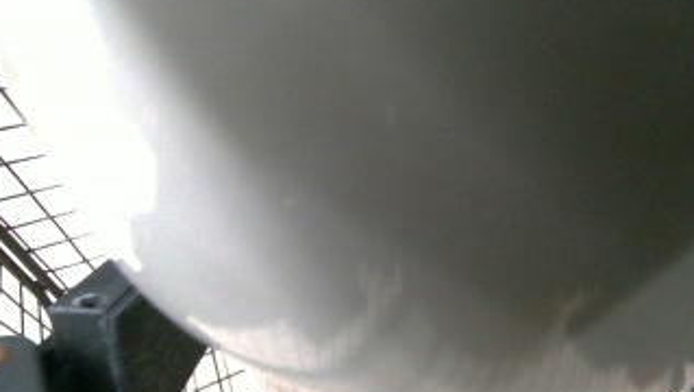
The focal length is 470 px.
How far into the scene is the spot at (144, 386), counting from the camera (millimetres)? A rough figure will do.
Approx. 71 mm.
what depth is the spot at (105, 319) at
Measure in millimetres. A rough figure will do.
Approx. 65 mm.
Say the depth of the spot at (94, 373). Measure in millimetres. A rough figure will do.
Approx. 67 mm.
